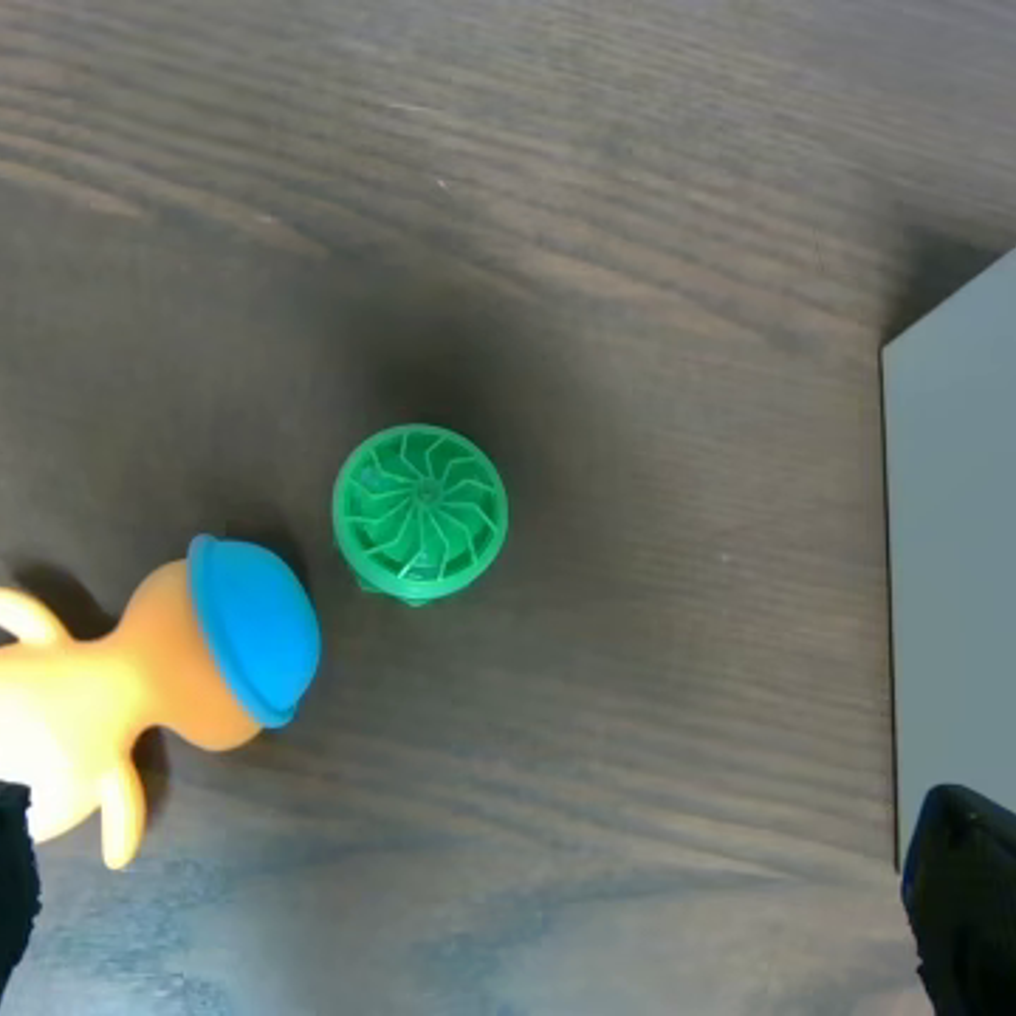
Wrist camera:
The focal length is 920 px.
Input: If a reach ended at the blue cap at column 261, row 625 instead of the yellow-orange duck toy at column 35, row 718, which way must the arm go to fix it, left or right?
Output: Left
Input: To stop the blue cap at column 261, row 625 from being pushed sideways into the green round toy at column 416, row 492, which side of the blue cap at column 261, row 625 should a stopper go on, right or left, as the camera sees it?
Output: Right
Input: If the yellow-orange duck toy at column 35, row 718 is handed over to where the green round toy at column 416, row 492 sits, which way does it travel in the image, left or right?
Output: Right
